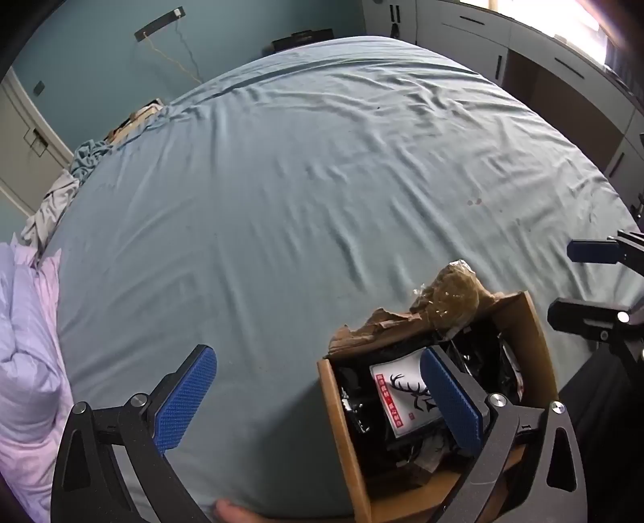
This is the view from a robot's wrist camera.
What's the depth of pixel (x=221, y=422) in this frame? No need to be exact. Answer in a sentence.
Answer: The distance between the lens and pixel (x=221, y=422) is 20 centimetres.
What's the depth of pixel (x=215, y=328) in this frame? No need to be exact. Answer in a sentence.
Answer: The distance between the lens and pixel (x=215, y=328) is 25 centimetres.
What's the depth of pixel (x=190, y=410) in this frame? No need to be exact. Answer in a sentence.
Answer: The distance between the lens and pixel (x=190, y=410) is 8 centimetres.
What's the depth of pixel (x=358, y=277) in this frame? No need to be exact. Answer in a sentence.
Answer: The distance between the lens and pixel (x=358, y=277) is 24 centimetres.
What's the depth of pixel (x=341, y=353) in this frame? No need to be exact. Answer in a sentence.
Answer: The distance between the lens and pixel (x=341, y=353) is 15 centimetres.
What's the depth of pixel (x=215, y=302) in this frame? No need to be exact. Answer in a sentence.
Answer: The distance between the lens and pixel (x=215, y=302) is 26 centimetres.
